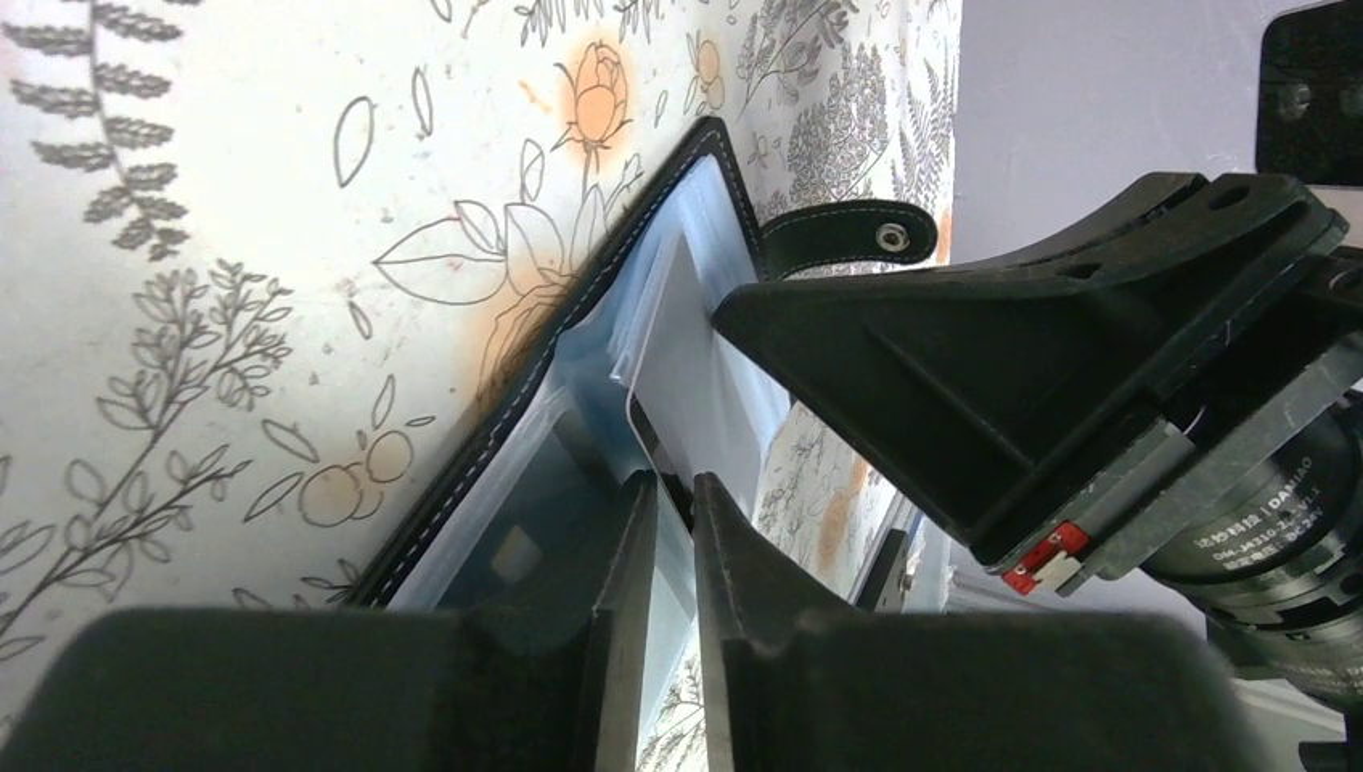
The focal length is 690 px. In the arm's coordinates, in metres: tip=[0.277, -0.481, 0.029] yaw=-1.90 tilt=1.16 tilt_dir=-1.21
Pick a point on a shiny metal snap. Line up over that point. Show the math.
Shiny metal snap: at (892, 237)
Where the gripper would land: (609, 466)
Gap right in the image: about 0.085 m
Gap up in the image: about 0.050 m
Image right, in the arm's axes = (cos(yaw), sin(yaw)) = (cos(-1.90), sin(-1.90)) = (-0.323, -0.946)
Image up, in the arm's axes = (-sin(yaw), cos(yaw)) = (0.946, -0.323)
Move = gap right * image right + gap up * image up = 0.085 * (-0.323, -0.946) + 0.050 * (0.946, -0.323) = (0.020, -0.097) m
Goal = tip + move = (0.277, -0.481) + (0.020, -0.097) = (0.297, -0.578) m
Length of the move = sqrt(0.020^2 + (-0.097)^2) = 0.099 m
Lined up before moving (within 0.02 m)? 0.099 >= 0.02, so no
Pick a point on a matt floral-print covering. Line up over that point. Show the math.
Matt floral-print covering: at (319, 185)
Where the gripper would land: (609, 466)
Gap right in the image: about -0.063 m
Gap up in the image: about 0.059 m
Image right, in the arm's axes = (cos(yaw), sin(yaw)) = (cos(-1.90), sin(-1.90)) = (-0.323, -0.946)
Image up, in the arm's axes = (-sin(yaw), cos(yaw)) = (0.946, -0.323)
Move = gap right * image right + gap up * image up = -0.063 * (-0.323, -0.946) + 0.059 * (0.946, -0.323) = (0.076, 0.041) m
Goal = tip + move = (0.277, -0.481) + (0.076, 0.041) = (0.353, -0.440) m
Length of the move = sqrt(0.076^2 + 0.041^2) = 0.086 m
Lined up before moving (within 0.02 m)? 0.086 >= 0.02, so no
